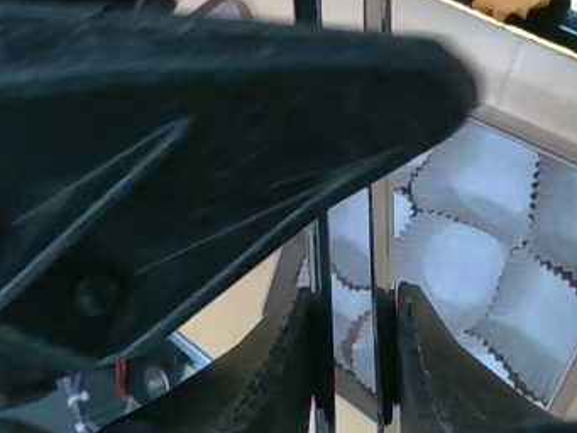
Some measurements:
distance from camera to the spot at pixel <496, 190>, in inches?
Estimated at 14.0in.
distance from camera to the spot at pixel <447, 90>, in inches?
Estimated at 3.3in.
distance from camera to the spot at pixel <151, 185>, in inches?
Estimated at 4.0in.
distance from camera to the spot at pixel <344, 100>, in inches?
Estimated at 3.4in.
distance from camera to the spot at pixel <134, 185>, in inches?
Estimated at 4.0in.
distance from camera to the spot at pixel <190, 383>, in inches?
Estimated at 3.7in.
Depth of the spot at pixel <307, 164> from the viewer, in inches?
Close to 3.8in.
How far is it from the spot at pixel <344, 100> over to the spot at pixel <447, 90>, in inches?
Looks like 0.5in.
